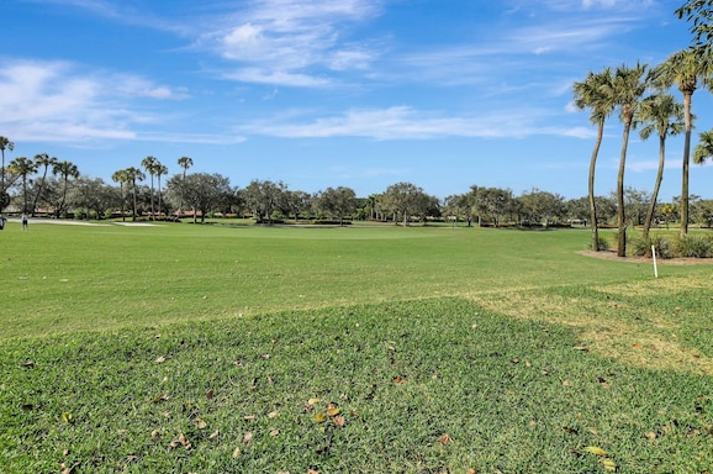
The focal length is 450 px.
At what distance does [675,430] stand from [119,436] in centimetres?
484

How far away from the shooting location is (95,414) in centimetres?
414

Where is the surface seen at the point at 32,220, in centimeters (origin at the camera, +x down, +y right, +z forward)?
(-245, -4765, 6662)

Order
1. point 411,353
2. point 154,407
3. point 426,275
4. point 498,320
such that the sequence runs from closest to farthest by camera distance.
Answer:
1. point 154,407
2. point 411,353
3. point 498,320
4. point 426,275

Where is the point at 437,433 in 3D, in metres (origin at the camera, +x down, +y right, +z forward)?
(1.73, 0.71, 4.00)

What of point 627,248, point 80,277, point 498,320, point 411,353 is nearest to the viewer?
point 411,353

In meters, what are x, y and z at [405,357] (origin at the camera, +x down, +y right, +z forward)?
(1.47, 0.60, 5.55)

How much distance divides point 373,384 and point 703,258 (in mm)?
27214

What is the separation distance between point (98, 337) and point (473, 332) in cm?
496

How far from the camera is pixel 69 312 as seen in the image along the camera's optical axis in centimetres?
902

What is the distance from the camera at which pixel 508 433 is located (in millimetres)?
3978

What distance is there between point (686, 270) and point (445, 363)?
18983 millimetres

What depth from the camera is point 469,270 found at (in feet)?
60.8

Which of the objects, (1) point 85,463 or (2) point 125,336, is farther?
(2) point 125,336

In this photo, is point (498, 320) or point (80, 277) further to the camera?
point (80, 277)

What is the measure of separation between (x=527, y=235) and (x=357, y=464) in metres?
45.8

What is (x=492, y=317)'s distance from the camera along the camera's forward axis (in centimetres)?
718

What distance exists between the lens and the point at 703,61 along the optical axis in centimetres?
652

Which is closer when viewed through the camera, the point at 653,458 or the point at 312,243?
the point at 653,458

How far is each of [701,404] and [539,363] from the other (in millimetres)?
1550

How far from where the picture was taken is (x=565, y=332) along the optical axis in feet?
21.7

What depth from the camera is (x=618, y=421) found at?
4189mm

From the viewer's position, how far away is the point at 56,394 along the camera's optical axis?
14.5ft
